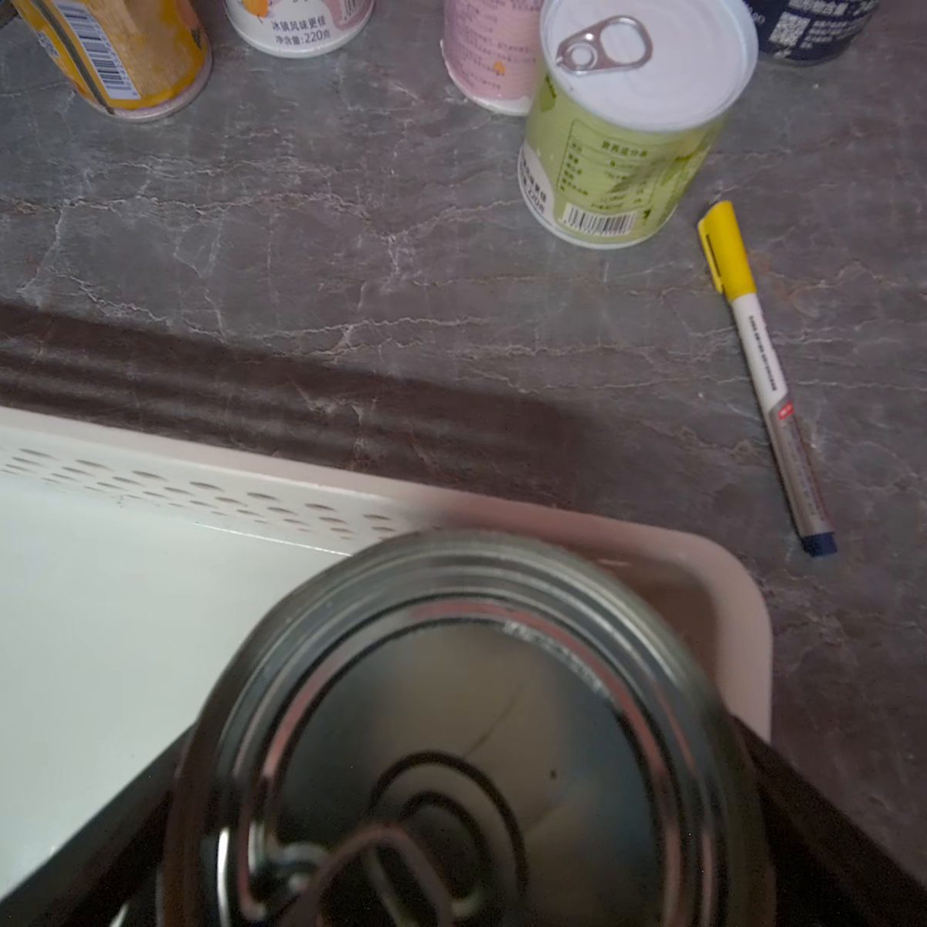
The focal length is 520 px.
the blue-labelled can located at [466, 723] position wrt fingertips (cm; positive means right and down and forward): (+0.0, -1.8, -0.9)
